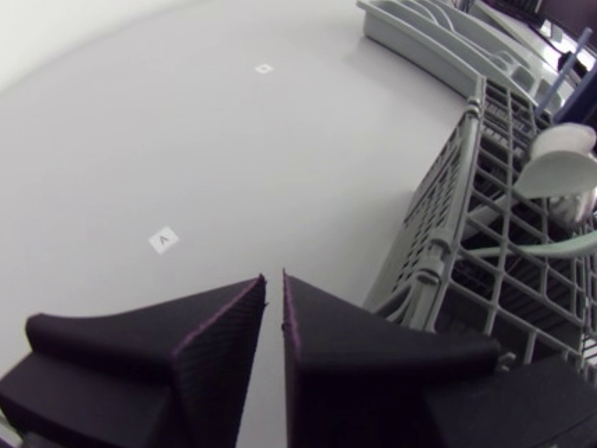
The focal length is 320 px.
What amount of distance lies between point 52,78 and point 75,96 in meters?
0.085

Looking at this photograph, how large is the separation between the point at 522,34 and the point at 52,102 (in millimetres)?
1332

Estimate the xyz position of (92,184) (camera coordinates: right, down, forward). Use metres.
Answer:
(-0.169, -0.030, 0.219)

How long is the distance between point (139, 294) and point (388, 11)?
0.524 m

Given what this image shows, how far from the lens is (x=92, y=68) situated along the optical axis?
0.302m

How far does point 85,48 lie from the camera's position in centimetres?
33.0

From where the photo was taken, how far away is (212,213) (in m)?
0.222

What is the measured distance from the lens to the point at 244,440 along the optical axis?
0.482 ft

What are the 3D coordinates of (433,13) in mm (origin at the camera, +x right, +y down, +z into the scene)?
(265, -402, 470)

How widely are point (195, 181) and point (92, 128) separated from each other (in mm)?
135

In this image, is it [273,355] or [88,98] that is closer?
[273,355]

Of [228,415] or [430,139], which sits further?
[430,139]

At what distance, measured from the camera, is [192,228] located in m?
0.213

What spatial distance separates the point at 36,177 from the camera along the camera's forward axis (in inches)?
8.32

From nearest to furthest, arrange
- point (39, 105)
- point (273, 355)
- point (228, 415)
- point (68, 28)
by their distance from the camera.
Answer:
1. point (228, 415)
2. point (273, 355)
3. point (39, 105)
4. point (68, 28)

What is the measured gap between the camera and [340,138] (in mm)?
283

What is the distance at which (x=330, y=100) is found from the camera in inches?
12.31

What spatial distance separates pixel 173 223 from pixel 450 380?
20.8 centimetres

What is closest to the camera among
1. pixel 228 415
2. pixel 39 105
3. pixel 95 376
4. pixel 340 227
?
pixel 95 376

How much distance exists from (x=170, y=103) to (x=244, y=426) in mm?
284

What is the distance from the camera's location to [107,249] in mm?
193

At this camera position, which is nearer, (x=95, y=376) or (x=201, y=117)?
(x=95, y=376)

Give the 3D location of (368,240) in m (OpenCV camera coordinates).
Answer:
(0.051, 0.012, 0.228)
